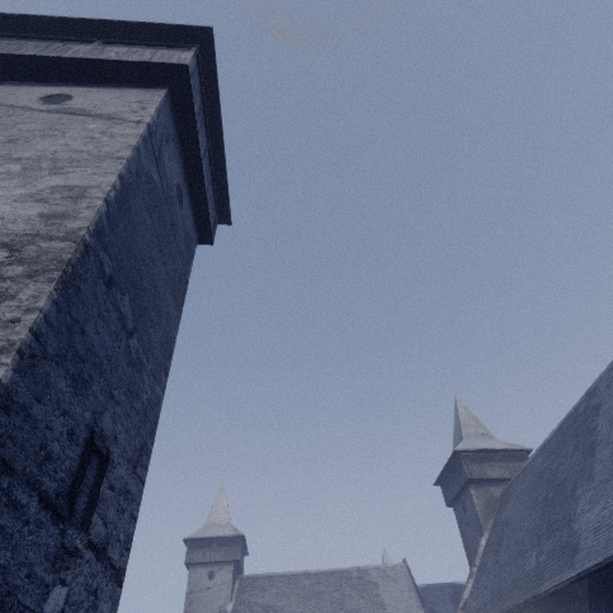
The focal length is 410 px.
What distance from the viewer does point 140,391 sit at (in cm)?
564

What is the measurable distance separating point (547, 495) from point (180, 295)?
14088 millimetres

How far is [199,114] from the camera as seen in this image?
8.73 metres

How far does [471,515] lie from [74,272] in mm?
22821

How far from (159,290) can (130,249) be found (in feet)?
4.28

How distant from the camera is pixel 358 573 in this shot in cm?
2838

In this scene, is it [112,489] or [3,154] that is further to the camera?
[3,154]

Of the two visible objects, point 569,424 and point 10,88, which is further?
point 569,424

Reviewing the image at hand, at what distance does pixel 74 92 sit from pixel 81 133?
198 cm

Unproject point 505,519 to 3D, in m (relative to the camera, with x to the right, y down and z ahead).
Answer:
(8.91, 9.57, 17.34)

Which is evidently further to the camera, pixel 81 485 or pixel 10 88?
pixel 10 88

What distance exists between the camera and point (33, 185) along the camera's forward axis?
4957mm

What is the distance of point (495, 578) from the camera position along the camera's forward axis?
1480 cm

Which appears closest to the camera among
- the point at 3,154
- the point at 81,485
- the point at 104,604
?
the point at 81,485

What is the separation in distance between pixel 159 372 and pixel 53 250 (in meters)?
2.97

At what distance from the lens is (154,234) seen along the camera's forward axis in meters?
6.58

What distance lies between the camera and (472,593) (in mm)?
16767

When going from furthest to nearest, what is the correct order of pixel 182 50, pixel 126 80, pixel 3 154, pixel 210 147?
pixel 210 147, pixel 182 50, pixel 126 80, pixel 3 154

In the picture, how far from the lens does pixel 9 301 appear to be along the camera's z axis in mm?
3492

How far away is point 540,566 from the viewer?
11.4 meters

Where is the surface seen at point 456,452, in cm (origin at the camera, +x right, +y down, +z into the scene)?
(829, 813, 2176)

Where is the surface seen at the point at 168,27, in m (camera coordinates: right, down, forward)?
(-2.74, -5.51, 8.53)

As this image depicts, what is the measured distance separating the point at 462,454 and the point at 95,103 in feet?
73.1
